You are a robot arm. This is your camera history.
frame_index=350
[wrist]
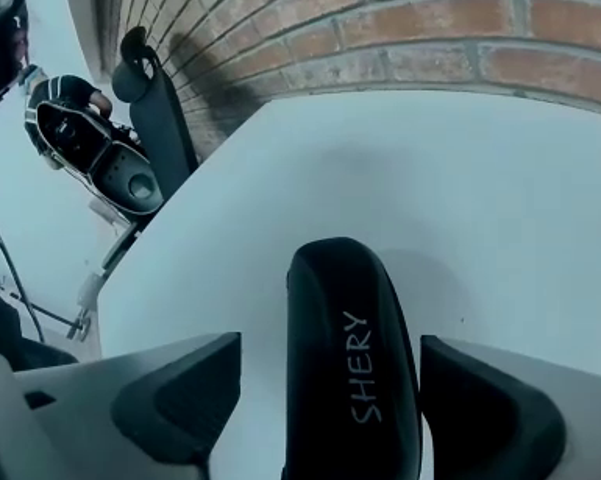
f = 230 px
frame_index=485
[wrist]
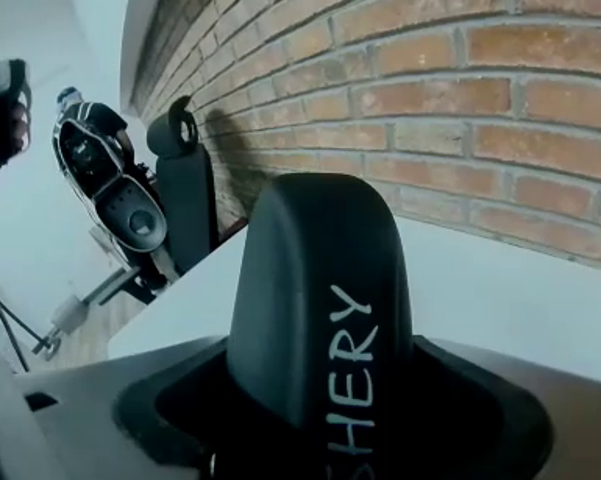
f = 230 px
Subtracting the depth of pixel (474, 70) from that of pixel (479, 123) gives 3.5 centimeters.
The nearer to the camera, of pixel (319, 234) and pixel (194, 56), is pixel (319, 234).
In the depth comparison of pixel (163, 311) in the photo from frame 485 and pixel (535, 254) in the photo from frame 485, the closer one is pixel (535, 254) in the photo from frame 485.
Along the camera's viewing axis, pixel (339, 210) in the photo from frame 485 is 10.2 centimeters out.
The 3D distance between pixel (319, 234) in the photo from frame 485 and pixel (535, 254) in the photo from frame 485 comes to 38.3 centimeters.
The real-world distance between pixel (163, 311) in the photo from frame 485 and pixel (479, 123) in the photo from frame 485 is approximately 63.8 centimeters.
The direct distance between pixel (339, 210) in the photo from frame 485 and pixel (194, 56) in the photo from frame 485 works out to 83.3 centimeters.
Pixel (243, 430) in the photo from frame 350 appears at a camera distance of 15.8 centimeters.
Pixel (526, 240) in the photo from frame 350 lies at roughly 13.0 centimeters from the camera.
